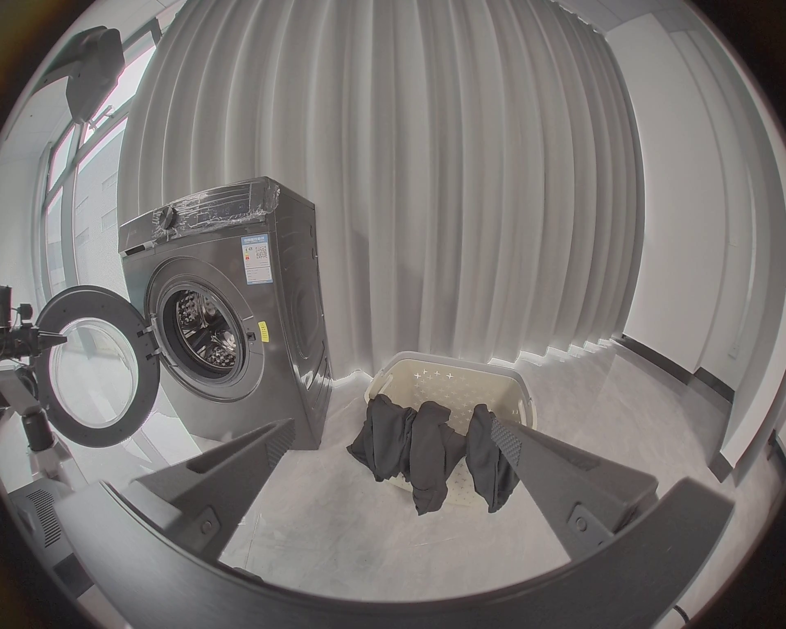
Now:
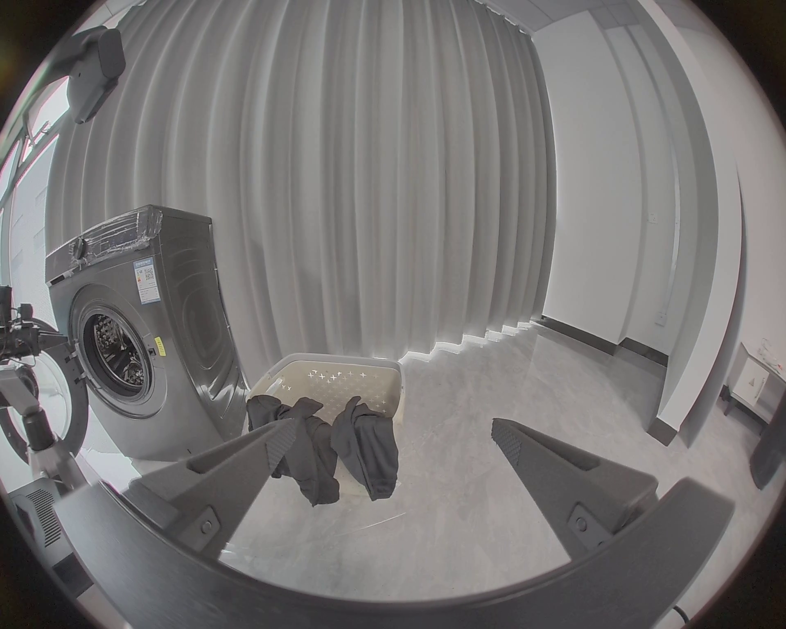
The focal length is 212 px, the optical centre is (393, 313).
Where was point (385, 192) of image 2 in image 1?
[490, 192]
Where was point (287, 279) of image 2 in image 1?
[387, 273]
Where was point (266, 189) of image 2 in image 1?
[374, 179]
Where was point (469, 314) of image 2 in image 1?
[557, 326]
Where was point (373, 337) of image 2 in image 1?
[463, 340]
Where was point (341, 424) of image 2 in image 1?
[481, 433]
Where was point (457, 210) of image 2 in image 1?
[556, 216]
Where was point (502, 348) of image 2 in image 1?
[584, 365]
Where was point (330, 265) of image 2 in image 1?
[433, 263]
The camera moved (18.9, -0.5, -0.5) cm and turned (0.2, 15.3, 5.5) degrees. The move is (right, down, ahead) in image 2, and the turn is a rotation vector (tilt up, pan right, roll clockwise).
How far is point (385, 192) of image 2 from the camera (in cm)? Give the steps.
Same point in image 1: (490, 192)
Lens distortion: too large to triangulate
Estimated depth: about 91.2 cm
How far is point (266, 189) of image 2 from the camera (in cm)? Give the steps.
Same point in image 1: (374, 179)
Lens distortion: too large to triangulate
Estimated depth: about 69.8 cm
